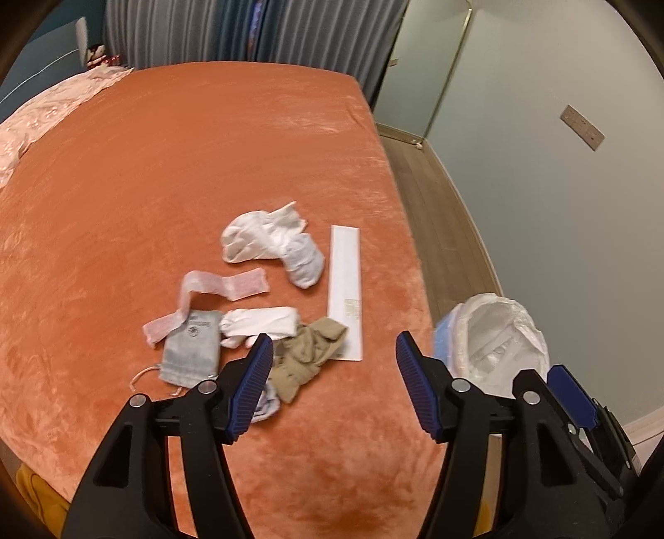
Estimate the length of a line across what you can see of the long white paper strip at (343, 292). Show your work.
Actual span ≈ 4.8 cm
Edges: (328, 293), (361, 292)
Span in the image = √((361 - 328)² + (293 - 292)²) = 33 px
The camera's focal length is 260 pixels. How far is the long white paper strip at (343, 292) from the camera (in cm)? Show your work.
Depth = focal length × actual span / span in the image = 260 × 4.8 / 33 = 37.8 cm
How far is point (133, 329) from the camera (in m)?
0.251
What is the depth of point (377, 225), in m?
0.453
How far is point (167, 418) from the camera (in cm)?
6.1
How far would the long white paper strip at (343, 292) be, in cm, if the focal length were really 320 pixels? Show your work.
Depth = focal length × actual span / span in the image = 320 × 4.8 / 33 = 46.5 cm
